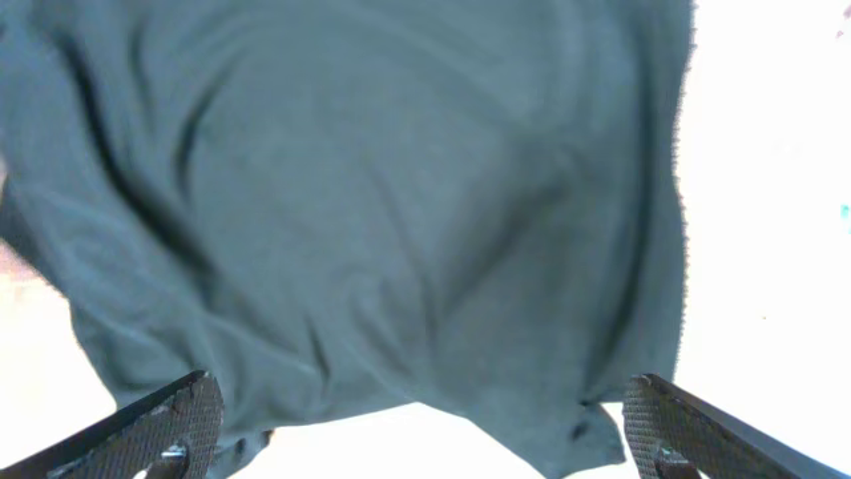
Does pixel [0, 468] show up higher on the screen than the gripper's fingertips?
no
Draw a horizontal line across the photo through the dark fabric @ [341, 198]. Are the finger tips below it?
yes
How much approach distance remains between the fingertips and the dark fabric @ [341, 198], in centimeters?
approx. 21cm
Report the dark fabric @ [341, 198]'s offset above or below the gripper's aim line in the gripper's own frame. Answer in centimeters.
down: 3cm
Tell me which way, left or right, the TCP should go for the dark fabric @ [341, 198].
left
